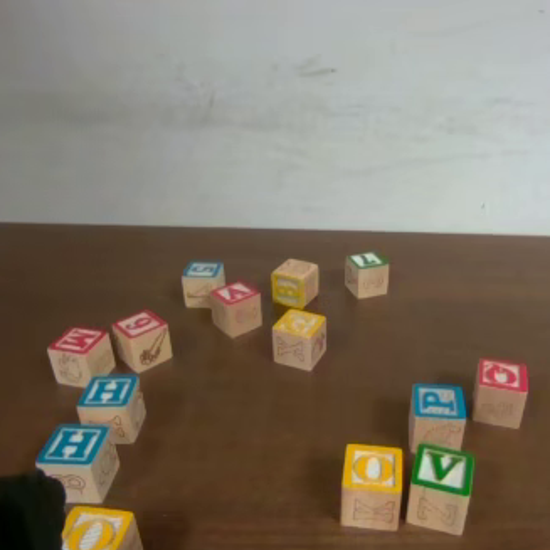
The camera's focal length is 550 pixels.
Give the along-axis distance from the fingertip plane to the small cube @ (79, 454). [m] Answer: 0.150
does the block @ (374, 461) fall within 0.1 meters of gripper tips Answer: No.
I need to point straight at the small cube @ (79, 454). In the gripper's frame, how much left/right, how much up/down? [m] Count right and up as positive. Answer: (-0.132, -0.125)
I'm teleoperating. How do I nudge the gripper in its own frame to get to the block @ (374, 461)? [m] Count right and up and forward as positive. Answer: (0.023, -0.127, 0.149)
